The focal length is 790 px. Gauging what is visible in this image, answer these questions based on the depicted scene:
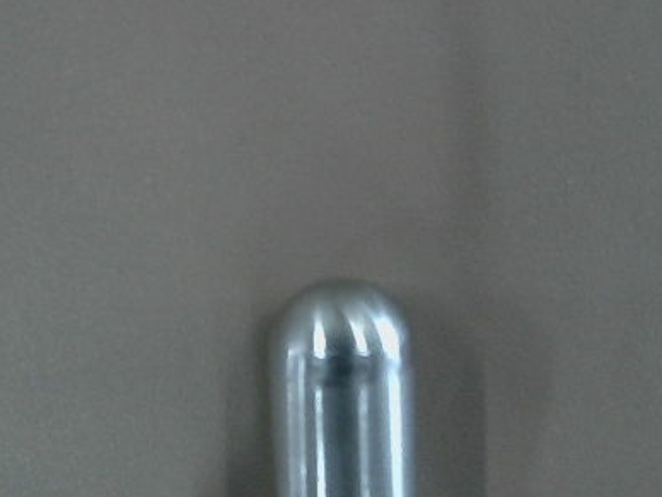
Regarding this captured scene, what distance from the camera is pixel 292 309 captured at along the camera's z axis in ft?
0.443

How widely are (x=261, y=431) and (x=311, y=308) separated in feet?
0.108

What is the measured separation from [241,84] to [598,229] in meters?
0.068

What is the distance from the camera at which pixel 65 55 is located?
134 millimetres

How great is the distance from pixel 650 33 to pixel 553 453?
0.257ft

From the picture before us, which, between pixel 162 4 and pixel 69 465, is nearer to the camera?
pixel 162 4

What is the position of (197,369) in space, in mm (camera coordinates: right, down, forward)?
(-25, 23, 149)

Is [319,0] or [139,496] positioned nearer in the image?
[319,0]

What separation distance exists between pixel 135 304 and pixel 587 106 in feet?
0.288

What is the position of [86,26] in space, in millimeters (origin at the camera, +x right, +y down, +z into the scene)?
(-42, -38, 133)

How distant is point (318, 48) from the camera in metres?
0.134

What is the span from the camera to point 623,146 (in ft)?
0.454

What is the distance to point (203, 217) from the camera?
0.141 meters

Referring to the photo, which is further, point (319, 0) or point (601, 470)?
point (601, 470)

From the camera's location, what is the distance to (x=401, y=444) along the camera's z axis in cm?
13.6

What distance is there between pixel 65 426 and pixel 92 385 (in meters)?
0.010

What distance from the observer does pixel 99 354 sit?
148 millimetres

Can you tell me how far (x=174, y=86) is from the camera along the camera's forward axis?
136mm

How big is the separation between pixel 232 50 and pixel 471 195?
4.9cm

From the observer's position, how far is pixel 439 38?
5.26 inches

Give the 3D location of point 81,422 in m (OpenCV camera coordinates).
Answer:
(-0.048, 0.033, 0.152)
